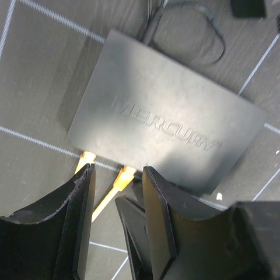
In camera coordinates, pixel (x=164, y=86) has a depth of 0.185 m.
As for the plugs located at (x=126, y=175) and pixel (x=166, y=262), the farther away is the plugs located at (x=126, y=175).
The depth at pixel (x=198, y=56) is 0.204 m.
Straight-line distance, the plugs located at (x=126, y=175) to pixel (x=246, y=199): 0.161 m.
The distance from the camera to pixel (x=246, y=199) is 0.289 m.
Taking depth into account, pixel (x=198, y=56) and pixel (x=17, y=49) are 0.152 m apart.
From pixel (x=30, y=79) to pixel (x=166, y=262) it is 0.177 m.
